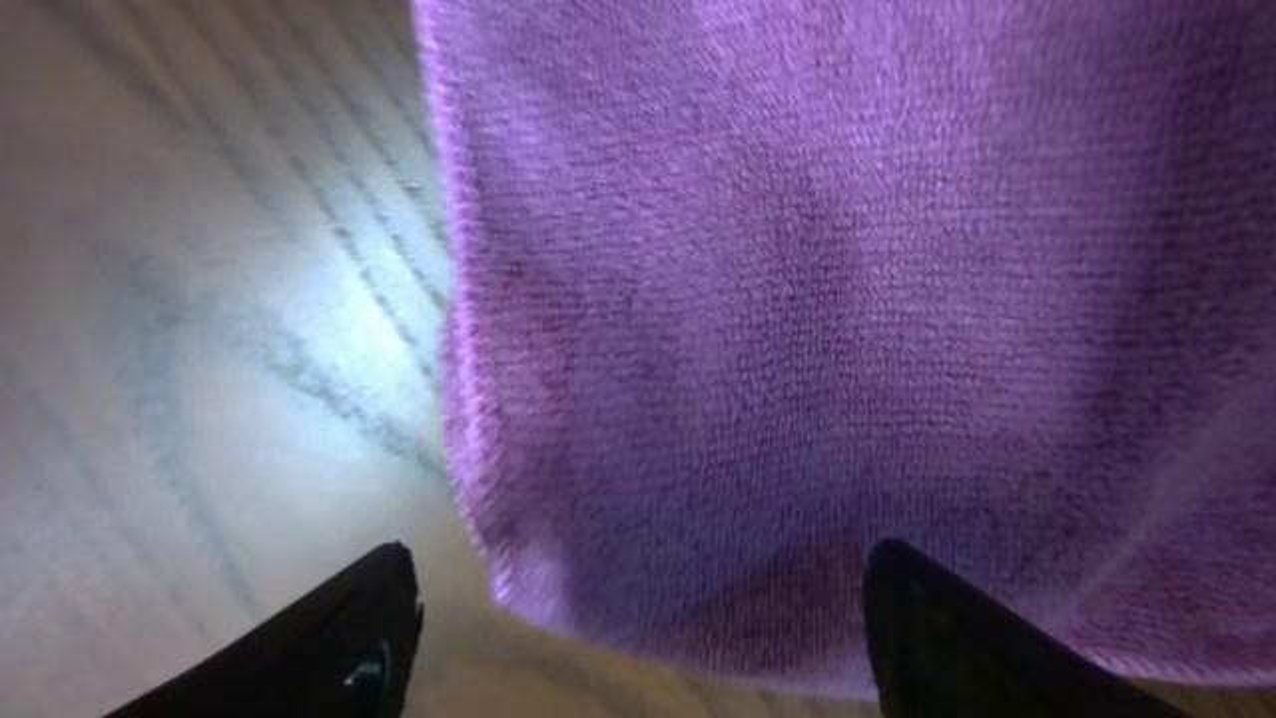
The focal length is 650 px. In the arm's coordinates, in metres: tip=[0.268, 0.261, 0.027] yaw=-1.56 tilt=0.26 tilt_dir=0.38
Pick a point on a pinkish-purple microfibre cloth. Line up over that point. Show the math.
Pinkish-purple microfibre cloth: at (838, 300)
Going straight down, the gripper lands at: (641, 536)
Offset right in the picture ≈ 0.030 m
Offset up in the picture ≈ 0.042 m
Picture right, in the arm's axes = (cos(yaw), sin(yaw)) = (cos(-1.56), sin(-1.56)) = (0.011, -1.000)
Picture up, in the arm's axes = (-sin(yaw), cos(yaw)) = (1.000, 0.011)
Move = offset right × picture right + offset up × picture up = 0.030 × (0.011, -1.000) + 0.042 × (1.000, 0.011) = (0.042, -0.030) m
New position = tip + move = (0.268, 0.261) + (0.042, -0.030) = (0.310, 0.231) m
Distance to move = √(0.042² + (-0.030)²) = 0.052 m
Already lined up (within 0.02 m)? 0.052 ≥ 0.02, so no
